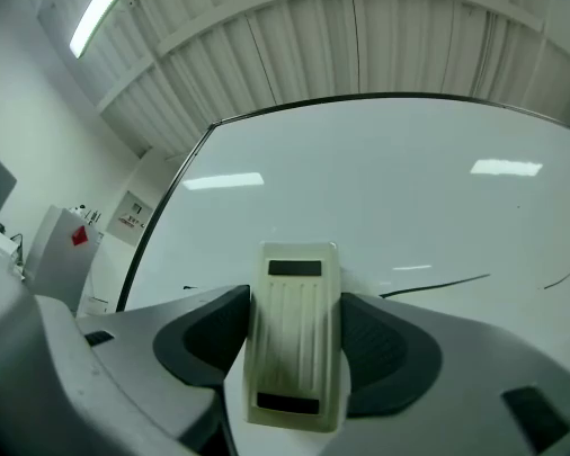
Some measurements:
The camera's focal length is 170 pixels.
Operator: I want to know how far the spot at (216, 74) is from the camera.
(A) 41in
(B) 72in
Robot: A
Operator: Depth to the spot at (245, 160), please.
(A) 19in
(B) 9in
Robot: B
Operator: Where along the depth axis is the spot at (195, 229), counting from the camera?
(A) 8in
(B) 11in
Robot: A
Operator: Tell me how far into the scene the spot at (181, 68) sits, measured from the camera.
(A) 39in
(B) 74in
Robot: A
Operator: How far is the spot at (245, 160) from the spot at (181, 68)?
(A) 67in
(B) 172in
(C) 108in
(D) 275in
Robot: A
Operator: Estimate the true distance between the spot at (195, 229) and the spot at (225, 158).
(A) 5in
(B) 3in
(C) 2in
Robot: A
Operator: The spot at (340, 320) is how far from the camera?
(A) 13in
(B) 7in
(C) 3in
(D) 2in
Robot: C
